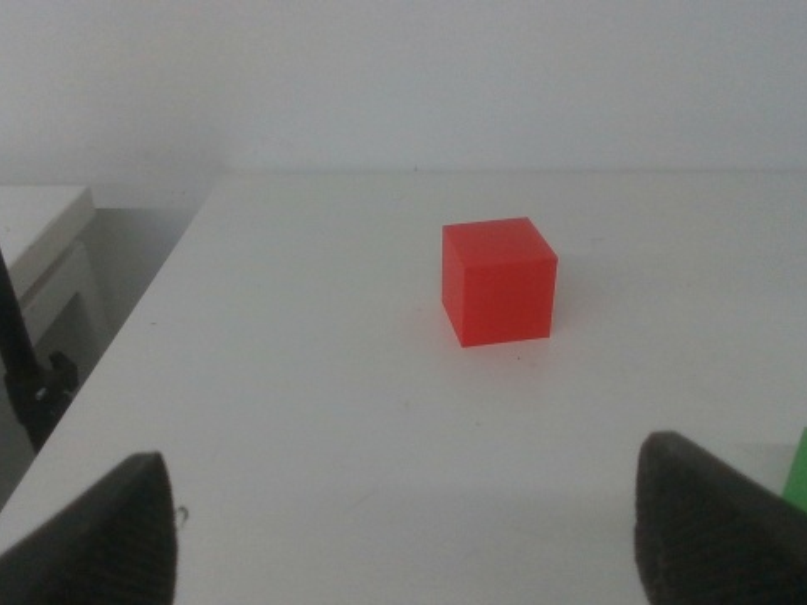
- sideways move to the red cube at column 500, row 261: right 56 millimeters
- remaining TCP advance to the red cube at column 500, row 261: 279 millimeters
